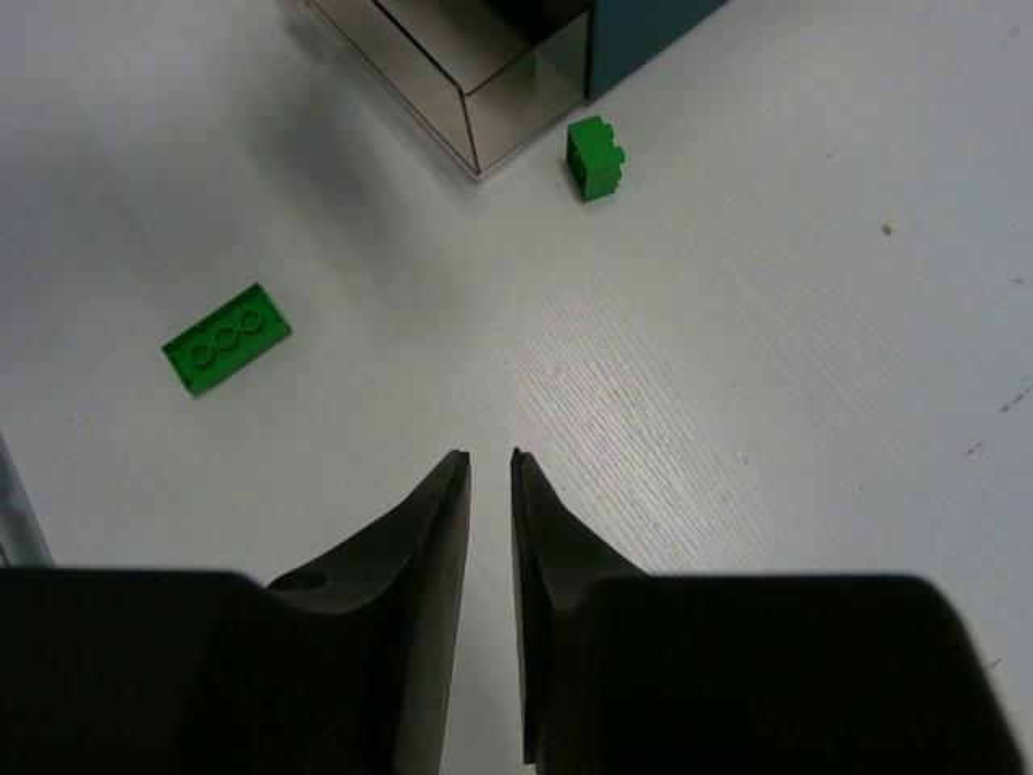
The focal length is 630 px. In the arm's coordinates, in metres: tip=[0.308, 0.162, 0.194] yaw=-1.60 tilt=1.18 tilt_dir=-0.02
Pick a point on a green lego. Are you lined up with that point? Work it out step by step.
Green lego: pixel (246, 326)
Spot straight below the gripper: (515, 533)
Error right in the picture: about -0.151 m
Error up in the picture: about 0.112 m
Picture right, in the arm's axes = (cos(yaw), sin(yaw)) = (cos(-1.60), sin(-1.60)) = (-0.029, -1.000)
Picture up, in the arm's axes = (-sin(yaw), cos(yaw)) = (1.000, -0.029)
Move = error right * picture right + error up * picture up = -0.151 * (-0.029, -1.000) + 0.112 * (1.000, -0.029) = (0.116, 0.148) m
Target = tip + move = (0.308, 0.162) + (0.116, 0.148) = (0.424, 0.310) m
Distance to move = sqrt(0.116^2 + 0.148^2) = 0.188 m
Lined up (within 0.02 m)? 0.188 >= 0.02, so no
